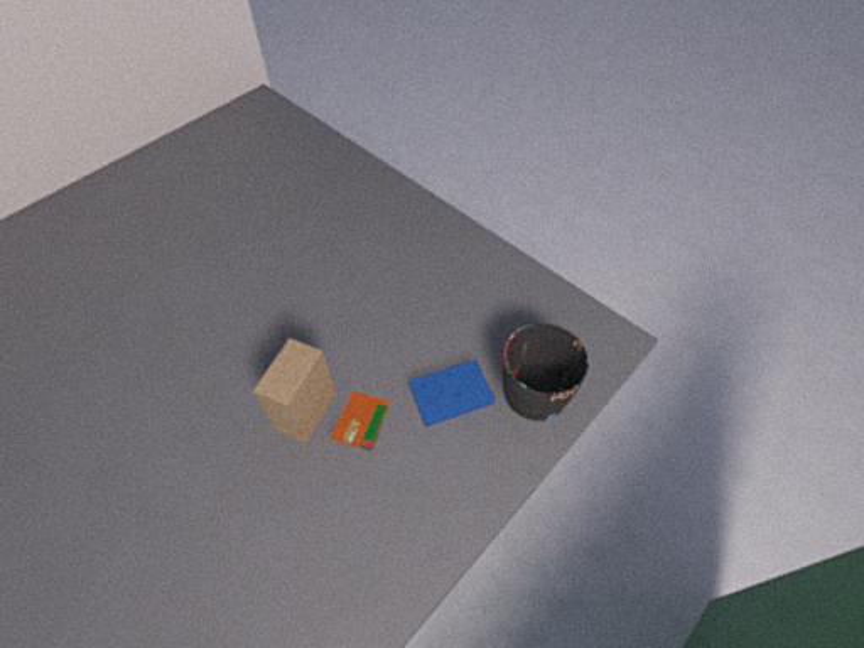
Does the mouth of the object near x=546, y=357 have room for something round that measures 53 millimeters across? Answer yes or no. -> yes
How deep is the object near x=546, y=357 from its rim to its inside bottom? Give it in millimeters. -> 83
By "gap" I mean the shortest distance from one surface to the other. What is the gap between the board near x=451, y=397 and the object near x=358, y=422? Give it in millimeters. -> 28
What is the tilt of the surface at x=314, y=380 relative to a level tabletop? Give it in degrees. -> 89
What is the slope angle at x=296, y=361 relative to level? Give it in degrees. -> 0
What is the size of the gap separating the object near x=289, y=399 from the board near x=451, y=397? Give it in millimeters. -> 94
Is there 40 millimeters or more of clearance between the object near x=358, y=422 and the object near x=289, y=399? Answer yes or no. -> no
